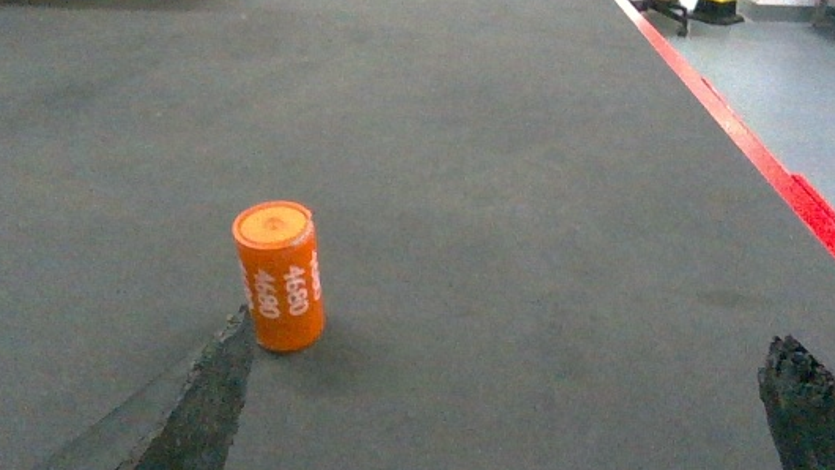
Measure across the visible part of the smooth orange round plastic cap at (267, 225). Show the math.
True size ≈ 3.9 cm
Edge pixels: (237, 225), (306, 225)
Size in pixels = 306 - 237 = 69 px
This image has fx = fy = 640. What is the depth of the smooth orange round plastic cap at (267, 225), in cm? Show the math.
Depth = focal length · true size / size in pixels = 640 · 3.9 / 69 = 36.2 cm
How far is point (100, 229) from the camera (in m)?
0.494
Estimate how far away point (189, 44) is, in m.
0.910
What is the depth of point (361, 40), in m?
0.948
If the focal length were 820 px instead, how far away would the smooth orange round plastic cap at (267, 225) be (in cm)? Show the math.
Depth = focal length · true size / size in pixels = 820 · 3.9 / 69 = 46.3 cm
